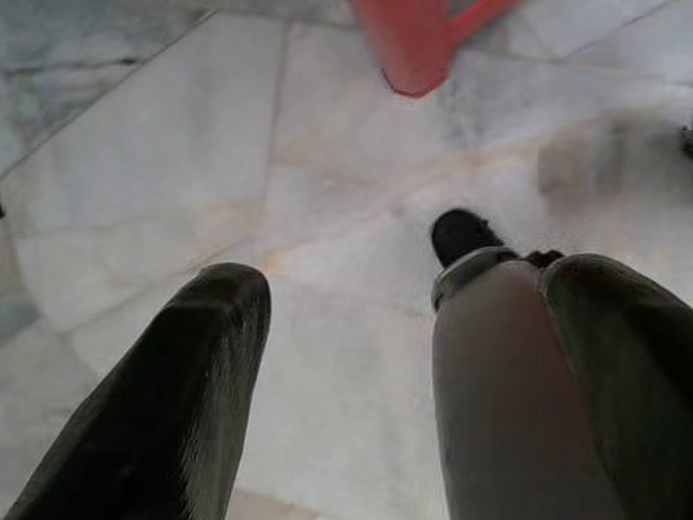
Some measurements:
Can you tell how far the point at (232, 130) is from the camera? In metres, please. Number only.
0.654
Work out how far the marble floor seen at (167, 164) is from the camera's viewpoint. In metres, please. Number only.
0.681
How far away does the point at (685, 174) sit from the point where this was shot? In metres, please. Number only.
0.555
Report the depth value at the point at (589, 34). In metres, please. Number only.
0.556
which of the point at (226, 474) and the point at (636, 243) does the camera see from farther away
point at (636, 243)
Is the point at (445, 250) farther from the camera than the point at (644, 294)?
Yes.
